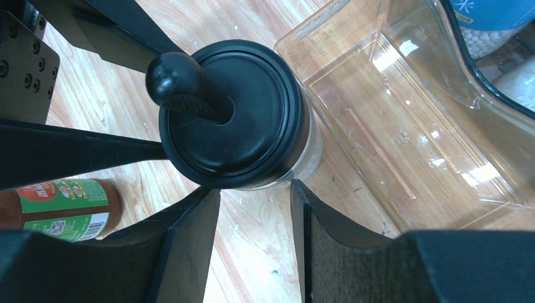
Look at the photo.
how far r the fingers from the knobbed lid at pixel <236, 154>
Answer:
It's 4.9 cm.
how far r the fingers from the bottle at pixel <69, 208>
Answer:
It's 14.6 cm.
